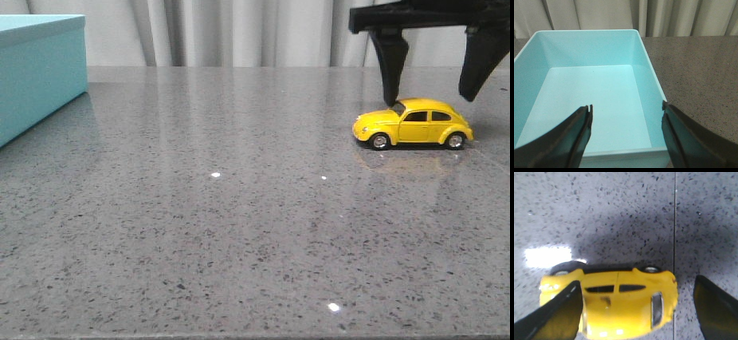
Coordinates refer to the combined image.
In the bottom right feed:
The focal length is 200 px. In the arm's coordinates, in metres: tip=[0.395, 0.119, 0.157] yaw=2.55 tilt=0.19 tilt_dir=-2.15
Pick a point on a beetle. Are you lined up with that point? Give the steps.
Beetle: pixel (626, 306)
Spot straight below the gripper: (641, 284)
Offset right in the image ≈ -0.009 m
Offset up in the image ≈ -0.008 m
Image right, in the arm's axes = (cos(yaw), sin(yaw)) = (cos(2.55), sin(2.55)) = (-0.830, 0.558)
Image up, in the arm's axes = (-sin(yaw), cos(yaw)) = (-0.558, -0.830)
Move = offset right * image right + offset up * image up = -0.009 * (-0.830, 0.558) + (-0.008) * (-0.558, -0.830) = (0.012, 0.002) m
New position = tip + move = (0.395, 0.119) + (0.012, 0.002) = (0.407, 0.121) m
Length of the move = sqrt(0.012^2 + 0.002^2) = 0.012 m
Lined up (within 0.02 m)? 0.012 < 0.02, so yes
